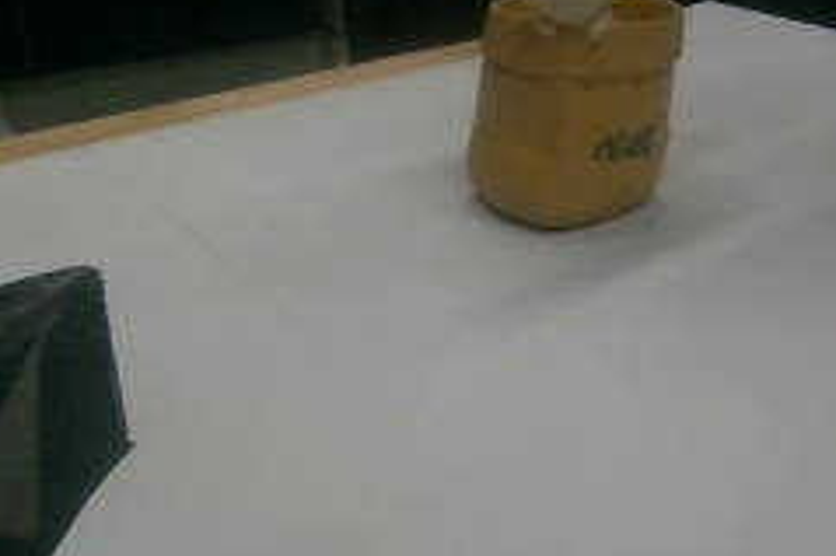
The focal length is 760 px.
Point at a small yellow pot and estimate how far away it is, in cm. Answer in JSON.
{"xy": [568, 141], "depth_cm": 27.9}
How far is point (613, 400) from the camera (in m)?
0.217
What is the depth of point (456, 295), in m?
0.262
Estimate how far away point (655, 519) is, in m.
0.180
